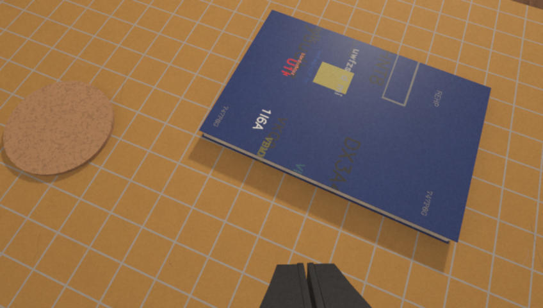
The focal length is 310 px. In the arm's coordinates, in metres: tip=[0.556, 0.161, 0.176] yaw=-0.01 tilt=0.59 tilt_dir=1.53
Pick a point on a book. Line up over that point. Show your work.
Book: at (355, 122)
Where the gripper would land: (282, 280)
Error right in the picture ≈ 0.067 m
Error up in the picture ≈ 0.123 m
Picture right, in the arm's axes = (cos(yaw), sin(yaw)) = (cos(-0.01), sin(-0.01)) = (1.000, -0.010)
Picture up, in the arm's axes = (-sin(yaw), cos(yaw)) = (0.010, 1.000)
Move = error right * picture right + error up * picture up = 0.067 * (1.000, -0.010) + 0.123 * (0.010, 1.000) = (0.068, 0.122) m
New position = tip + move = (0.556, 0.161) + (0.068, 0.122) = (0.624, 0.283) m
Distance to move = sqrt(0.068^2 + 0.122^2) = 0.140 m
Lined up to begin with (within 0.02 m)? 0.140 >= 0.02, so no
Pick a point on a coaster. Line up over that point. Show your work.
Coaster: at (59, 128)
Where the gripper would land: (282, 280)
Error right in the picture ≈ -0.189 m
Error up in the picture ≈ 0.125 m
Picture right, in the arm's axes = (cos(yaw), sin(yaw)) = (cos(-0.01), sin(-0.01)) = (1.000, -0.010)
Picture up, in the arm's axes = (-sin(yaw), cos(yaw)) = (0.010, 1.000)
Move = error right * picture right + error up * picture up = -0.189 * (1.000, -0.010) + 0.125 * (0.010, 1.000) = (-0.188, 0.127) m
New position = tip + move = (0.556, 0.161) + (-0.188, 0.127) = (0.368, 0.288) m
Distance to move = sqrt((-0.188)^2 + 0.127^2) = 0.227 m
Lined up to begin with (within 0.02 m)? 0.227 >= 0.02, so no
